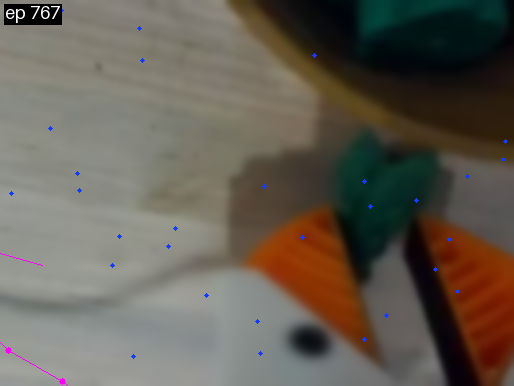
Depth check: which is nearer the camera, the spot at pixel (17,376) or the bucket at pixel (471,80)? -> Looks like the bucket at pixel (471,80).
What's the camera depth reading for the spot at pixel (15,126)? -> That's 0.189 metres.
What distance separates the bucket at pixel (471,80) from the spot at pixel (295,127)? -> I'd say 0.082 metres.
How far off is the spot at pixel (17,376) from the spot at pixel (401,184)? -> Roughly 0.192 metres in a straight line.
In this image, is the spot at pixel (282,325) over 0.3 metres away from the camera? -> nope
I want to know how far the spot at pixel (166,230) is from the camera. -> Roughly 0.210 metres.
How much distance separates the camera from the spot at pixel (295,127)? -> About 0.191 metres from the camera.
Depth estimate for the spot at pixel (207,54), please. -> 0.178 metres.
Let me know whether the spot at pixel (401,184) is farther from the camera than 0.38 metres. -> nope
